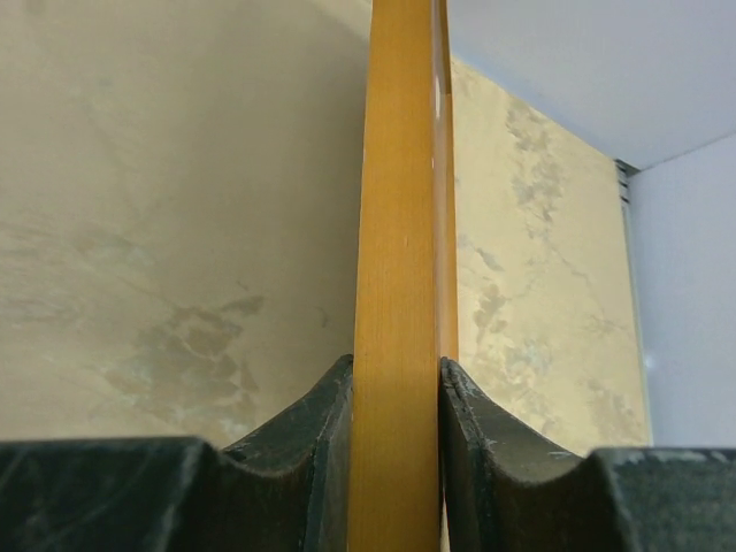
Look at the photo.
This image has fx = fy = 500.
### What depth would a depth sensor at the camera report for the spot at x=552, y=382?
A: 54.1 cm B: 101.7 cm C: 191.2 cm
A: 54.1 cm

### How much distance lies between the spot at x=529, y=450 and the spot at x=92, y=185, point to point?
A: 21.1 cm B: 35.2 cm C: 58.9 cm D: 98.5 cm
B: 35.2 cm

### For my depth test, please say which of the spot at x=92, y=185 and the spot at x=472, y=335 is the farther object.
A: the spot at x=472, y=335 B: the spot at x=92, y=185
A: the spot at x=472, y=335

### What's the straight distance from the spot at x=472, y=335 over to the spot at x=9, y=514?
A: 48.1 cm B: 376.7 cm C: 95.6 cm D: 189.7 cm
A: 48.1 cm

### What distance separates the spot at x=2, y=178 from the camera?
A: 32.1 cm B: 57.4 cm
A: 32.1 cm

